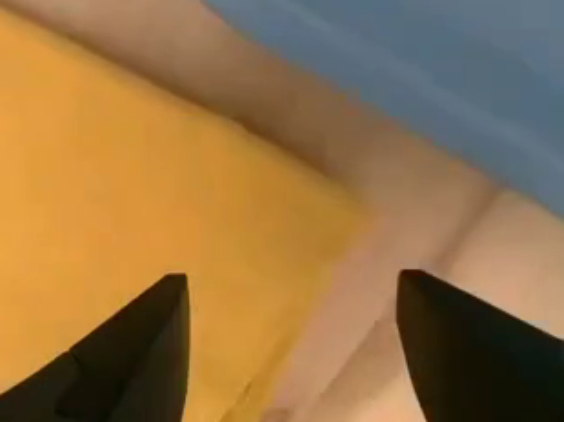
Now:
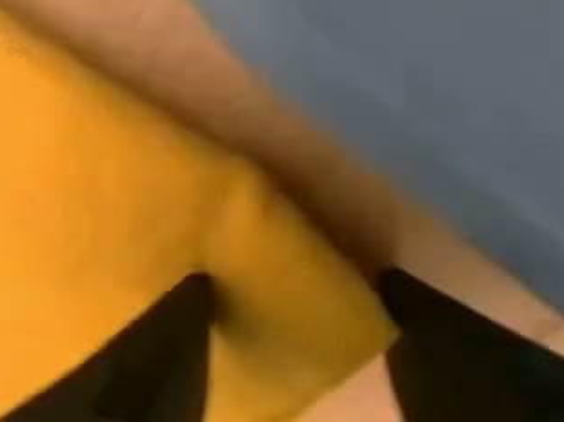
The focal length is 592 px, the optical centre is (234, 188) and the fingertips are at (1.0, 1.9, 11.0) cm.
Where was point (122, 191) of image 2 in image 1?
[130, 148]
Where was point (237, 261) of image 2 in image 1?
[225, 194]
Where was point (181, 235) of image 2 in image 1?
[176, 181]
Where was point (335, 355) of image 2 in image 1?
[318, 254]
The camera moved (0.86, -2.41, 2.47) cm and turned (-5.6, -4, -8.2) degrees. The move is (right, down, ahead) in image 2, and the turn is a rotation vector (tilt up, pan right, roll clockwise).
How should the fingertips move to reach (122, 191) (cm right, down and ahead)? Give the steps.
Match in image 1: (130, 148)
Lens distortion: small
Without the rotation = (130, 148) rotated by (5.6, 4, 8.2) degrees = (182, 79)
Parallax in y = 79 - 191 = -112 px
Pixels from centre = 79 - 188 = -109 px
Depth = (focal length * move down - pixels from centre * move ahead) / parallax = (592 * (-2.41) - (-109) * 2.47) / (-112) = (-1426.72 - (-269.23)) / (-112) = -1157.49 / (-112) = 10.3 cm
Right of the camera = (x - centre x) * depth / focal length = (122 - 234) * 10.3 / 592 = -1.9 cm
Down from the camera = (y - centre y) * depth / focal length = (191 - 188) * 10.3 / 592 = 0.1 cm
Offset = (right, down, depth) - fingertips = (-1.9, 0.1, 10.3) - (1.0, 1.9, 11.0) = (-2.9, -1.8, -0.7) cm
Between the fingers? no
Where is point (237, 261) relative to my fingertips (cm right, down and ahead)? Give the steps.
Match in image 1: (225, 194)
Lens distortion: small
Without the rotation = (225, 194) rotated by (5.6, 4, 8.2) degrees = (270, 138)
Parallax in y = 138 - 261 = -123 px
Pixels from centre = 138 - 188 = -50 px
Depth = (focal length * move down - pixels from centre * move ahead) / parallax = (592 * (-2.41) - (-50) * 2.47) / (-123) = (-1426.72 - (-123.5)) / (-123) = -1303.22 / (-123) = 10.6 cm
Right of the camera = (x - centre x) * depth / focal length = (237 - 234) * 10.6 / 592 = 0.1 cm
Down from the camera = (y - centre y) * depth / focal length = (261 - 188) * 10.6 / 592 = 1.3 cm
Offset = (right, down, depth) - fingertips = (0.1, 1.3, 10.6) - (1.0, 1.9, 11.0) = (-0.9, -0.6, -0.4) cm
Between the fingers? yes
